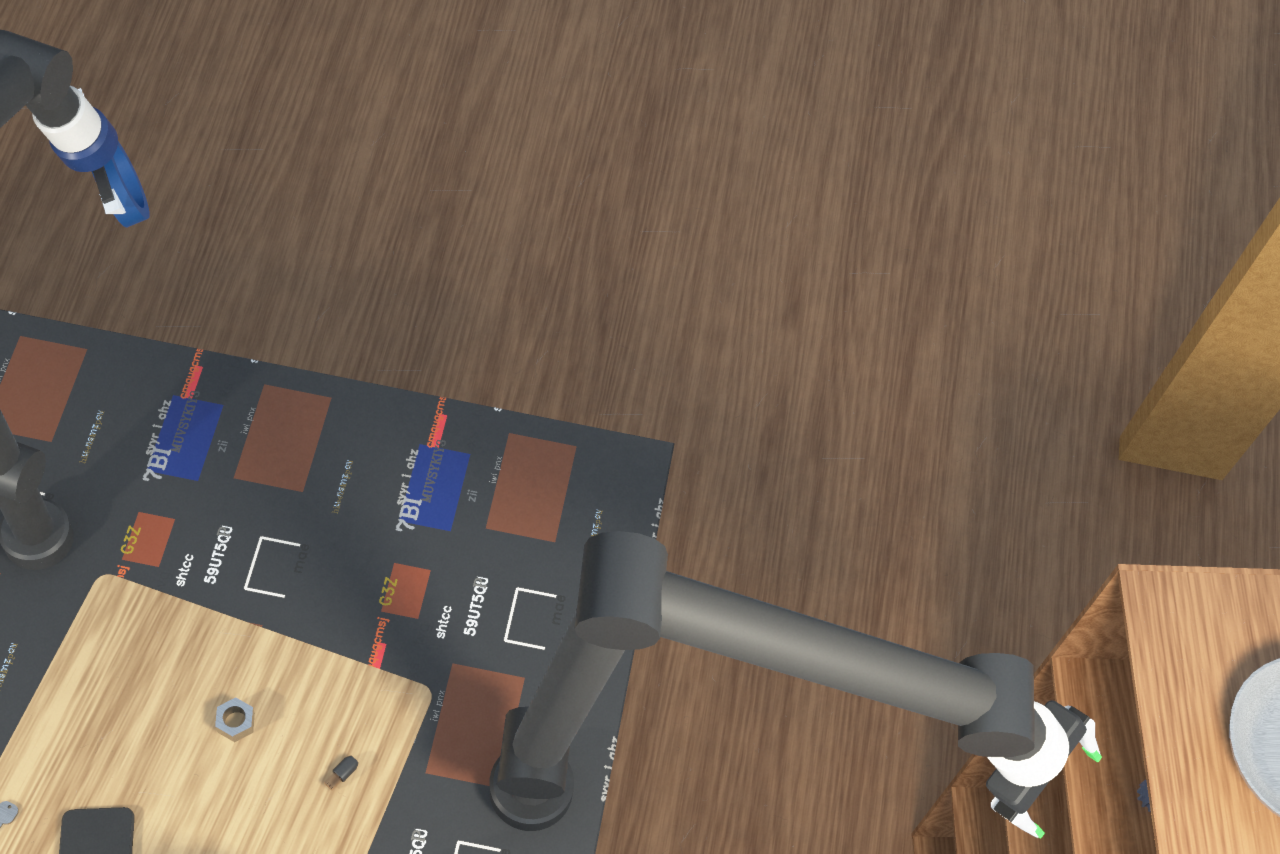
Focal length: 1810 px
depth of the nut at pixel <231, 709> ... 2.0 metres
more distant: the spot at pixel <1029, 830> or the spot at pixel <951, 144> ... the spot at pixel <951, 144>
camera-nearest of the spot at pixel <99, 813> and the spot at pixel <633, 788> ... the spot at pixel <99, 813>
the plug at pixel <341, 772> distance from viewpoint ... 2.0 metres
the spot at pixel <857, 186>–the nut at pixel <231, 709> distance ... 1.8 metres
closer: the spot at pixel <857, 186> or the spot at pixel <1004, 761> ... the spot at pixel <1004, 761>
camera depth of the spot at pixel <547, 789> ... 1.8 metres
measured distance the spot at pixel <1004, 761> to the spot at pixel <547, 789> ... 0.5 metres
